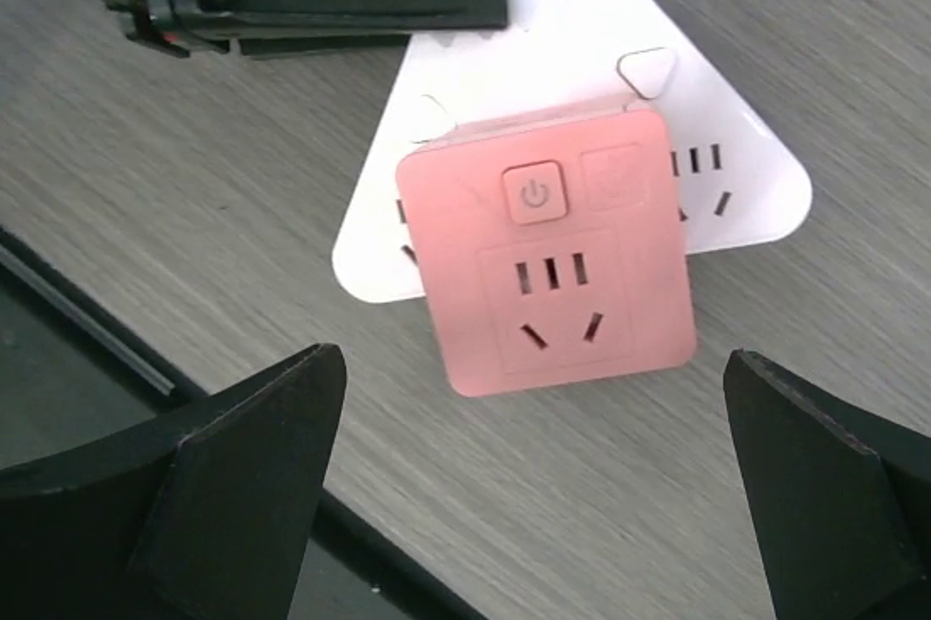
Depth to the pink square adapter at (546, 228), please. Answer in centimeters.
16.0 cm
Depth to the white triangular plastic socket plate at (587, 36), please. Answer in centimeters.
19.1 cm
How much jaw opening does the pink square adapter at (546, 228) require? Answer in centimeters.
6.5 cm
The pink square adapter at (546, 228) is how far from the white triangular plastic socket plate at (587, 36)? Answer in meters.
0.068 m
